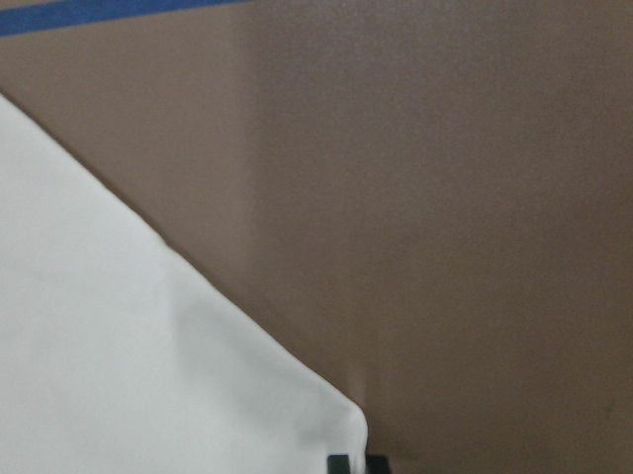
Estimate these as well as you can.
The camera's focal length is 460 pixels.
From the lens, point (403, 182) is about 0.158m away.
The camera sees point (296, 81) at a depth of 0.162m.
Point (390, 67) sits 0.157m from the camera.
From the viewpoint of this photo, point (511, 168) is 0.153m away.
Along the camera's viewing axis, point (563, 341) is 0.153m out.
